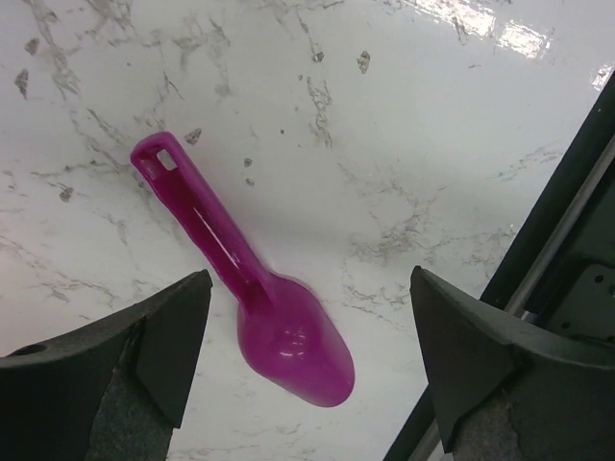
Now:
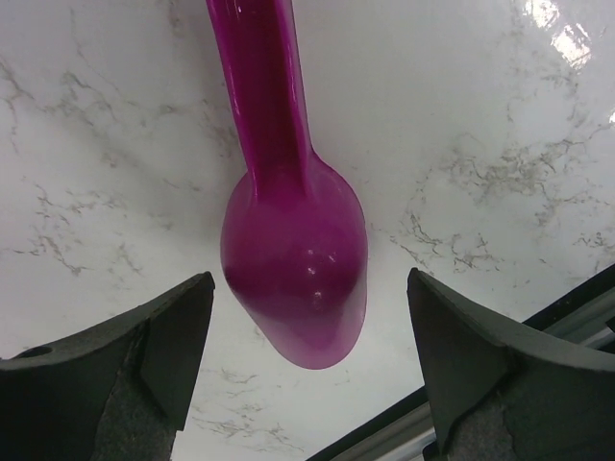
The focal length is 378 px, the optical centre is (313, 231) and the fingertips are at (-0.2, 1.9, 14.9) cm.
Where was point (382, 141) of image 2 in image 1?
[310, 254]
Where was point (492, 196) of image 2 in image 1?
[390, 259]
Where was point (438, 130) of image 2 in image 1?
[337, 237]
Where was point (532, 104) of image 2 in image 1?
[382, 205]
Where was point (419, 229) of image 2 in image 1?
[357, 292]
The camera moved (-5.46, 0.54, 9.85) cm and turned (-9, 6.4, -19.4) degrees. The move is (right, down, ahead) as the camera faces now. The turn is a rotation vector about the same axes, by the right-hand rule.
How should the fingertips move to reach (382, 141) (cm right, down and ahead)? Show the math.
Same point in image 1: (310, 254)
Lens distortion: small
Corrected for the turn = (310, 254) rotated by (9, -6.4, 19.4) degrees = (271, 186)
Shift in x = 271 − 382 = -111 px
Pixels from centre = 271 − 313 = -42 px
Depth = (focal length × move right − pixels from centre × move ahead) / shift = (378 × (-5.46) − (-42) × 9.85) / (-111) = (-2063.88 − (-413.7)) / (-111) = -1650.18 / (-111) = 14.9 cm
Right of the camera = (x − centre x) × depth / focal length = (382 − 313) × 14.9 / 378 = 2.7 cm
Down from the camera = (y − centre y) × depth / focal length = (141 − 231) × 14.9 / 378 = -3.5 cm
From the fingertips = (right, down, depth) − fingertips = (2.7, -3.5, 14.9) − (-0.2, 1.9, 14.9) = (2.9, -5.4, 0.0) cm
Between the fingers? no
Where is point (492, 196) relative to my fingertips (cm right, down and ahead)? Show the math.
Same point in image 1: (390, 259)
Lens distortion: small
Corrected for the turn = (390, 259) rotated by (9, -6.4, 19.4) degrees = (344, 217)
Shift in x = 344 − 492 = -148 px
Pixels from centre = 344 − 313 = 31 px
Depth = (focal length × move right − pixels from centre × move ahead) / shift = (378 × (-5.46) − 31 × 9.85) / (-148) = (-2063.88 − 305.35) / (-148) = -2369.23 / (-148) = 16.0 cm
Right of the camera = (x − centre x) × depth / focal length = (492 − 313) × 16.0 / 378 = 7.6 cm
Down from the camera = (y − centre y) × depth / focal length = (196 − 231) × 16.0 / 378 = -1.5 cm
From the fingertips = (right, down, depth) − fingertips = (7.6, -1.5, 16.0) − (-0.2, 1.9, 14.9) = (7.8, -3.4, 1.1) cm
Between the fingers? no
